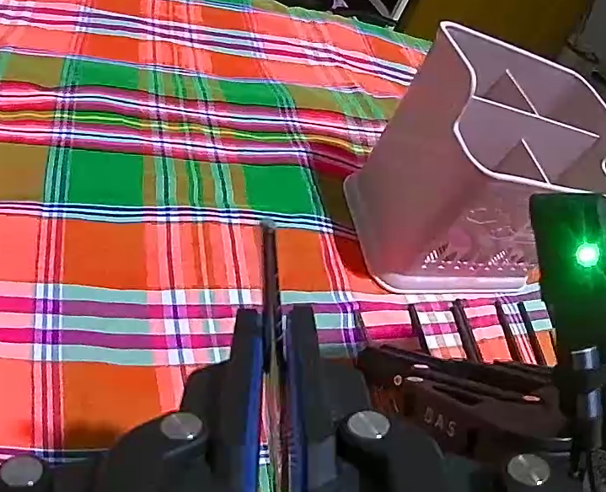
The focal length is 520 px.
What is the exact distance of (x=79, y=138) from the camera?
11.45 inches

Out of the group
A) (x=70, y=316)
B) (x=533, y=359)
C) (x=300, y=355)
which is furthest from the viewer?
(x=533, y=359)

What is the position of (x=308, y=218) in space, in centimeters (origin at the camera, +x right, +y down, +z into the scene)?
(0.4, -1.7, 32.1)

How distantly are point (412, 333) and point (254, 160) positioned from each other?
149 millimetres

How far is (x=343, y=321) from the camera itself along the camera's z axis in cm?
28.9

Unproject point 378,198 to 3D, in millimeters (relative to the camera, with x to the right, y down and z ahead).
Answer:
(48, -30, 329)

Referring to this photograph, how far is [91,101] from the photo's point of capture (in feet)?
1.030

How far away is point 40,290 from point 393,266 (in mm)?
201

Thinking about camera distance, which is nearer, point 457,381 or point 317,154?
point 457,381

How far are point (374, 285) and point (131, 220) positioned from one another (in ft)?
0.494

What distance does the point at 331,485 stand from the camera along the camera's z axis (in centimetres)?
7.3

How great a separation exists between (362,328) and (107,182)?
0.168 metres

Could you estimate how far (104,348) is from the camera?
225mm

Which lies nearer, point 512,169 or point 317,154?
point 512,169

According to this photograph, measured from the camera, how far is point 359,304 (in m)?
0.300

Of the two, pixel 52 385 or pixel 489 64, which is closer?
pixel 52 385

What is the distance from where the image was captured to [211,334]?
253 mm

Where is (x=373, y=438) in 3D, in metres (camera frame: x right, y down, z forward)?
(0.011, 0.030, 0.078)

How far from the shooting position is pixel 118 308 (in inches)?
9.49

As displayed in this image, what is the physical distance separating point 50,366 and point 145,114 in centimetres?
18.5

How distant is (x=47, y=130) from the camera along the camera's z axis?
28.5 centimetres

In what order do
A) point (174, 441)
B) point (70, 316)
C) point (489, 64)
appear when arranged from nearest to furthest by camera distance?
point (174, 441)
point (70, 316)
point (489, 64)

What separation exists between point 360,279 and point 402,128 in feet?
0.312
